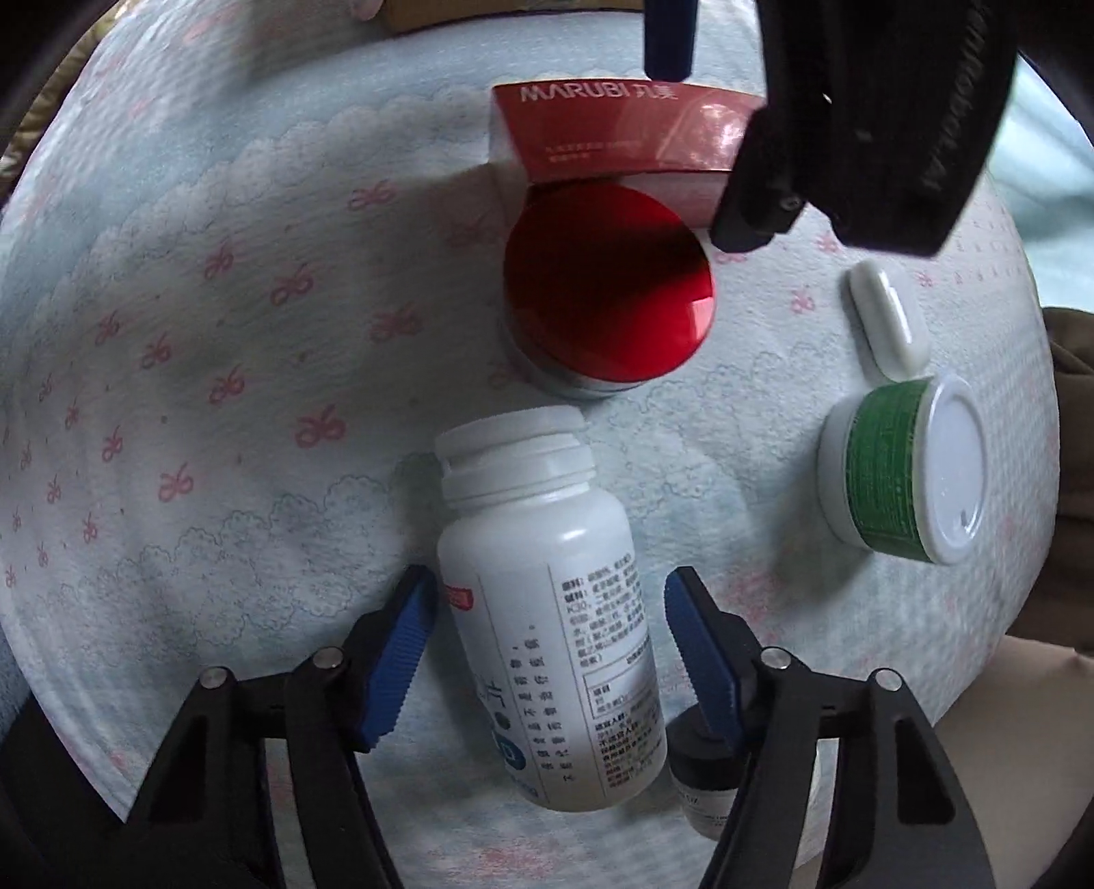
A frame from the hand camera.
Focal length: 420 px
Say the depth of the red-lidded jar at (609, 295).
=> 9.1 centimetres or so.
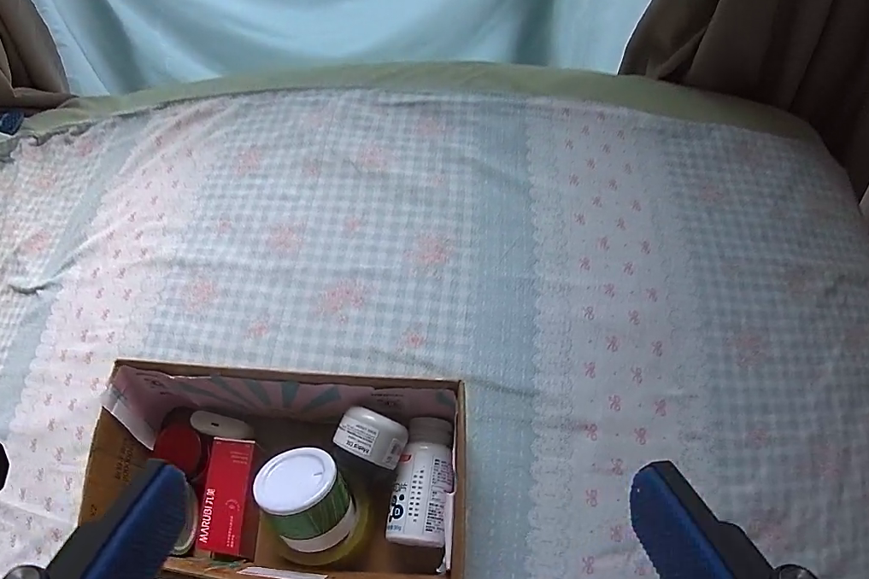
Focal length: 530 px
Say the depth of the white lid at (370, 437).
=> 39.3 centimetres or so.
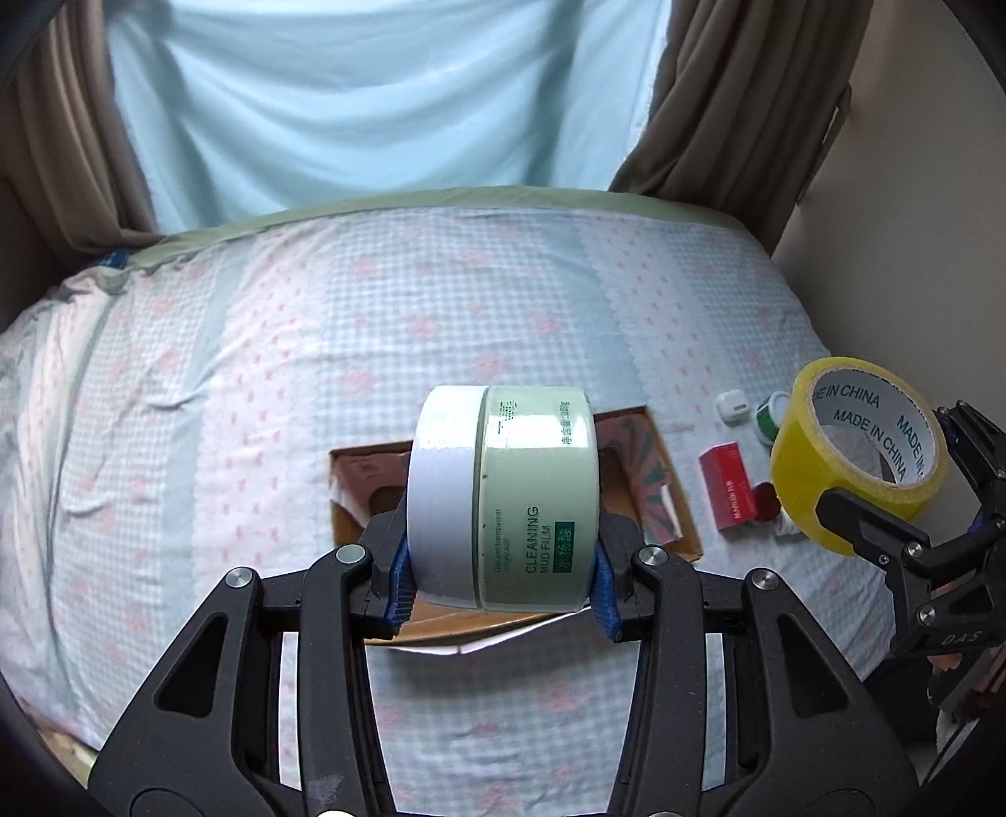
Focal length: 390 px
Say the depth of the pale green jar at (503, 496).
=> 8.5 centimetres or so.
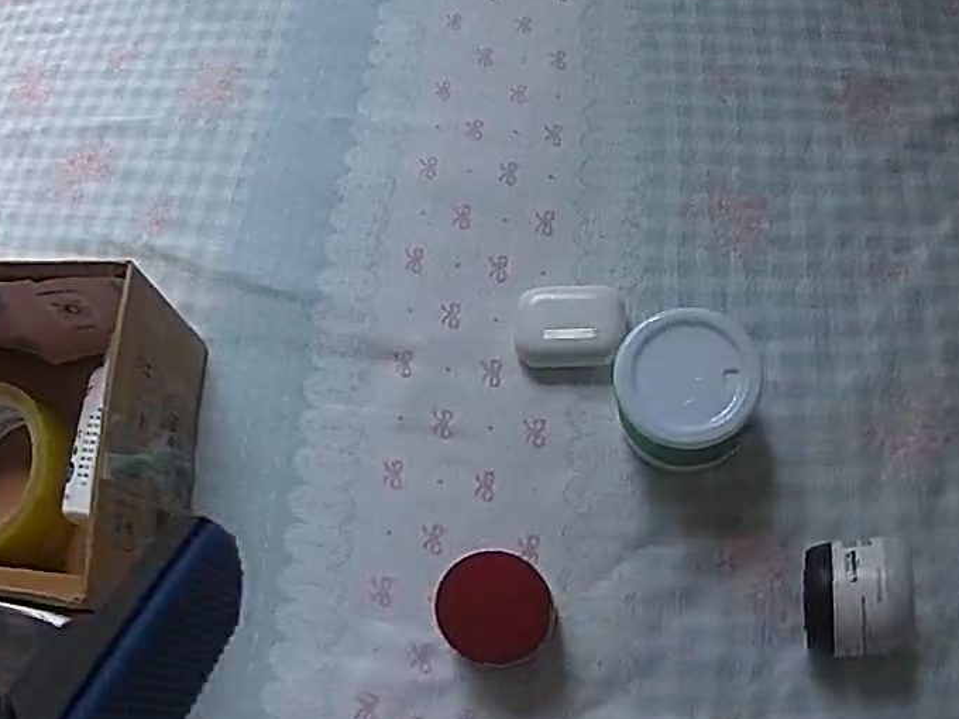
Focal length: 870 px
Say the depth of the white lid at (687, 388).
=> 39.5 centimetres or so.
